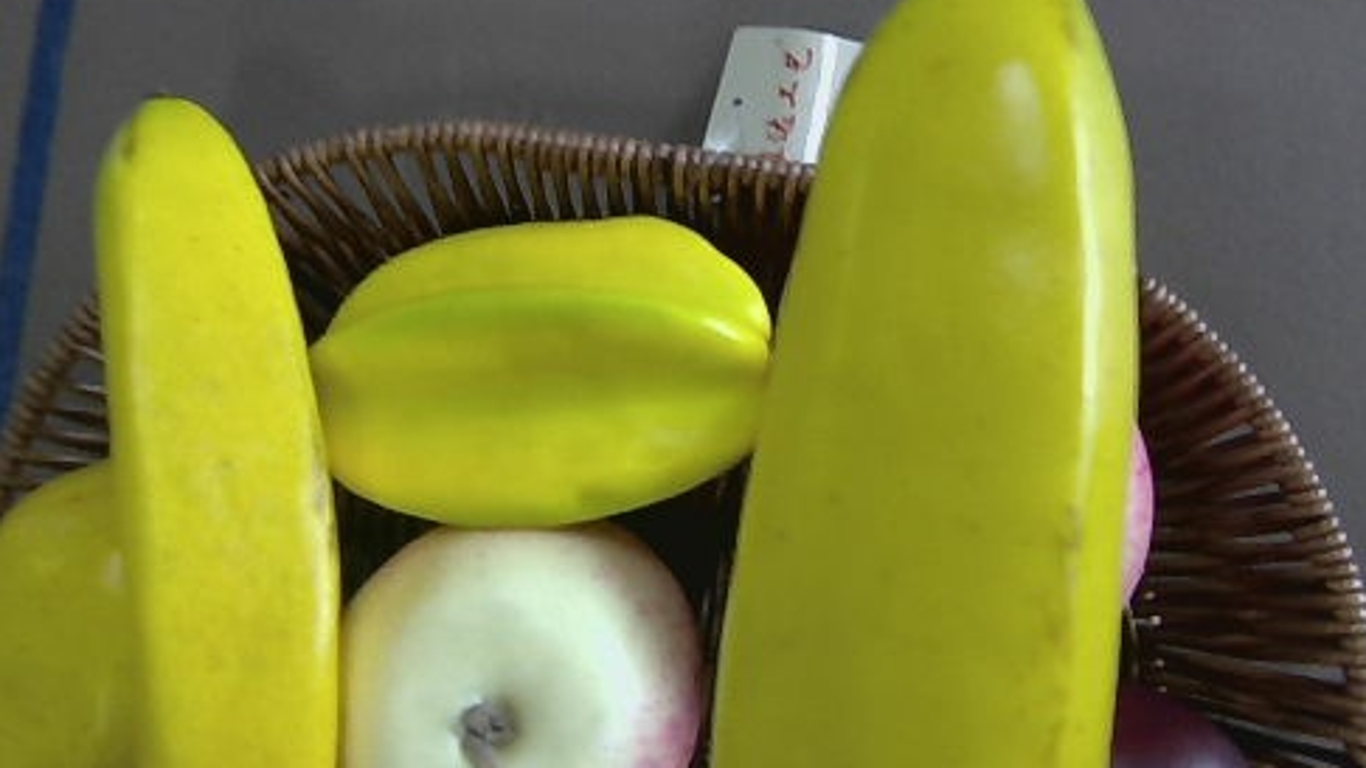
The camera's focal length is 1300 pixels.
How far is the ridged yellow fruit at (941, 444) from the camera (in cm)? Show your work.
Real size ≈ 3.9 cm
Opposite edges: (758, 429), (1128, 460)
Size in the image = √((1128 - 758)² + (460 - 429)²) = 371 px
Distance = focal length × real size / size in the image = 1300 × 3.9 / 371 = 13.7 cm
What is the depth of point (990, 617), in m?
0.125
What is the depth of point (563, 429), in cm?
25.7
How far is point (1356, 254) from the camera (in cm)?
32.0
